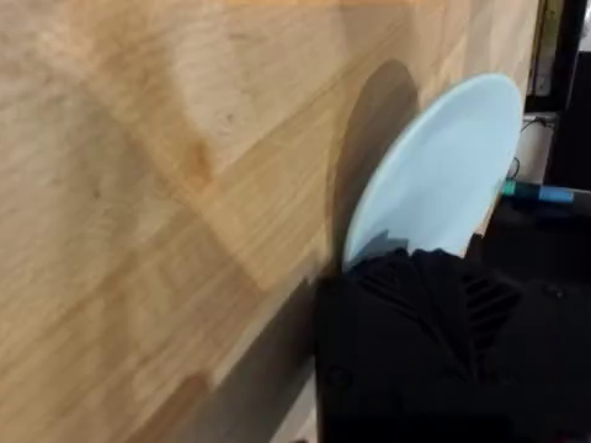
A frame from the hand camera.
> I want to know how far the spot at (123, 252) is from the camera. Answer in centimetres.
~8.5 centimetres
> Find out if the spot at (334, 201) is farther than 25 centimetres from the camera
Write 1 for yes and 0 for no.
0
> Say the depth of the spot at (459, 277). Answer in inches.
~6.5 inches
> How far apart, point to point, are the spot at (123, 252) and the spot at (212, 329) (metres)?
~0.037 metres
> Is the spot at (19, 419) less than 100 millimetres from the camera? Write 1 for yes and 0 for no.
1
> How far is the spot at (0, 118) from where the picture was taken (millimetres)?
~63 millimetres
